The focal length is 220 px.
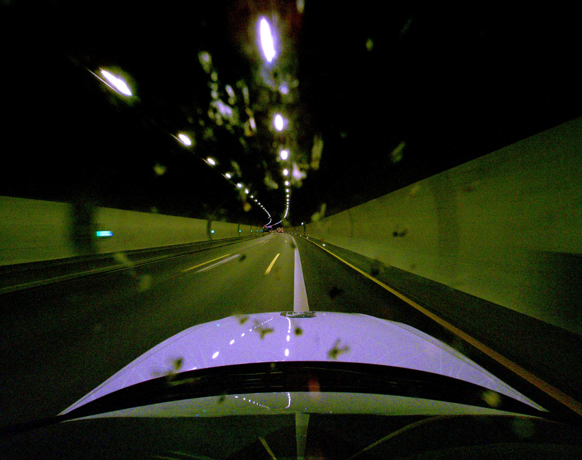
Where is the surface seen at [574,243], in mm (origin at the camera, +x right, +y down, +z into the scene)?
(4163, 218, 3250)

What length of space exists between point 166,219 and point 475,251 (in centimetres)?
2357

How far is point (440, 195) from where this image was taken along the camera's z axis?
6.06m

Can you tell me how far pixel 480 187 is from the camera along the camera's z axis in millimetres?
4791

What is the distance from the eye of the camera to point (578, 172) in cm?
314

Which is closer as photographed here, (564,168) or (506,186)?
(564,168)

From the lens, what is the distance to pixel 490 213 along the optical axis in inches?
183

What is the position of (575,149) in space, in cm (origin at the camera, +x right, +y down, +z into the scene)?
(402, -111, 312)

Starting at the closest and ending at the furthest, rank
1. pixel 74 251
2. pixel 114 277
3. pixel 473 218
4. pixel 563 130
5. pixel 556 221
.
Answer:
pixel 563 130
pixel 556 221
pixel 473 218
pixel 114 277
pixel 74 251

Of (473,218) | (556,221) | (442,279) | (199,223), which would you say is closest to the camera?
(556,221)

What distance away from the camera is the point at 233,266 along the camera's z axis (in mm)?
9280

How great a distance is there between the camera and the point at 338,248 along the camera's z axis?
56.6 ft

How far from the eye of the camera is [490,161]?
4.39 metres

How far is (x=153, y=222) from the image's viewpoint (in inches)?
766

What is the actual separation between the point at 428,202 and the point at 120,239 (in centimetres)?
1905

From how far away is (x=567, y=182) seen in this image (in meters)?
3.29

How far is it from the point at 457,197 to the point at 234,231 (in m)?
45.9

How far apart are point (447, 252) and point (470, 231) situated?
38.3 inches

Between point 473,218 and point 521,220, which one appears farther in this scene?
point 473,218

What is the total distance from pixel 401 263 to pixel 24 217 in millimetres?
16855

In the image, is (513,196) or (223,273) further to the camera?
(223,273)

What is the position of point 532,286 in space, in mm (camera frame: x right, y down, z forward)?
(4085, 978, 3751)

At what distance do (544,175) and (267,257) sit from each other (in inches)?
420
